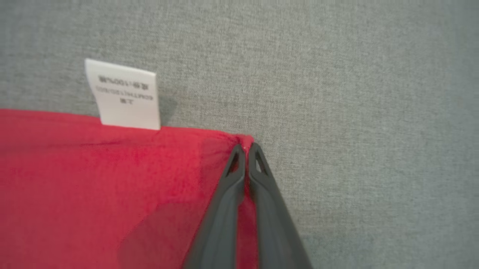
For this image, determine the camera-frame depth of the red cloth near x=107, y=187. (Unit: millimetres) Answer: Around 87mm.
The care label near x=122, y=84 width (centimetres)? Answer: About 2.5cm across.
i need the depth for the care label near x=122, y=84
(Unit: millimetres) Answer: Roughly 70mm from the viewpoint.
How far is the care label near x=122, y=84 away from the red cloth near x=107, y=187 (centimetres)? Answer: Estimated: 5.1cm.
